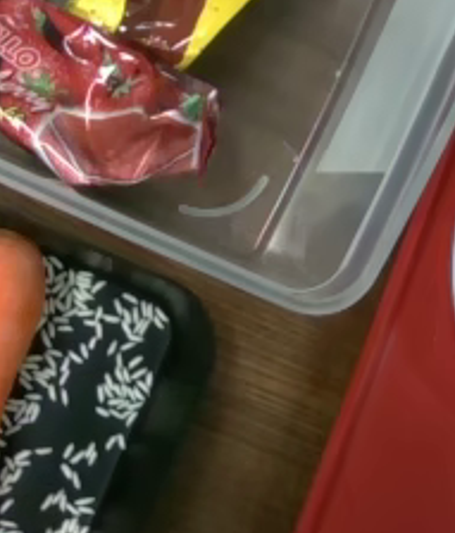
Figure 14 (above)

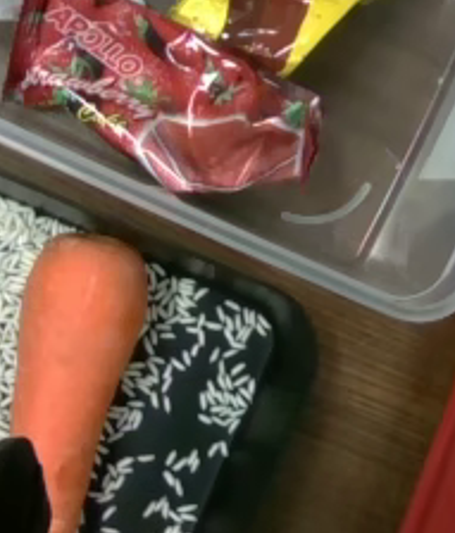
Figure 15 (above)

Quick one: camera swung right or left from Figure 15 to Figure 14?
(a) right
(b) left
(a)
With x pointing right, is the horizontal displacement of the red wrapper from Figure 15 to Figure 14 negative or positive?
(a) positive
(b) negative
(b)
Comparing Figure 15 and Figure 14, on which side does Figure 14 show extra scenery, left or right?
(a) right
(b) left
(a)
